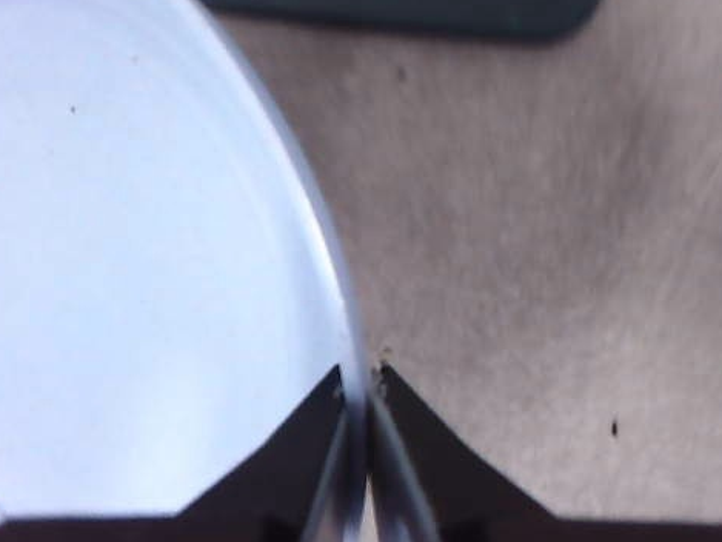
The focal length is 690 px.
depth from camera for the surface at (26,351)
roughly 201 mm
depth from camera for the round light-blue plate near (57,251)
roughly 183 mm
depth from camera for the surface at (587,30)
roughly 278 mm
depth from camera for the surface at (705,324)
roughly 254 mm
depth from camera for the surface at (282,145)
roughly 106 mm
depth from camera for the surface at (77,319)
roughly 188 mm
